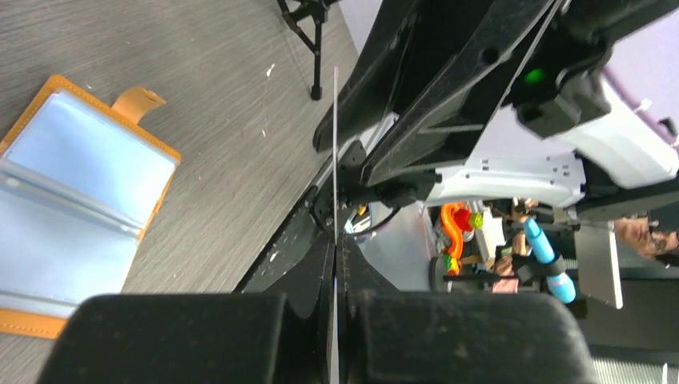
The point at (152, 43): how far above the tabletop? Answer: 0.0 centimetres
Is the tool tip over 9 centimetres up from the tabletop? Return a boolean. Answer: true
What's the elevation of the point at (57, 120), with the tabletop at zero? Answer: 1.6 centimetres
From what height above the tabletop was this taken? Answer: 28.3 centimetres
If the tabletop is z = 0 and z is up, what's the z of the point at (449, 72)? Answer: 25.0 centimetres
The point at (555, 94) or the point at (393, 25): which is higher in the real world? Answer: the point at (555, 94)
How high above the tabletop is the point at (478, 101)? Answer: 25.6 centimetres
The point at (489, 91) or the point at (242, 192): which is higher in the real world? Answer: the point at (489, 91)
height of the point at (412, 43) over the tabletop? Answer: 23.2 centimetres
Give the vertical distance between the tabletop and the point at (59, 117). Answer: 1.7 centimetres
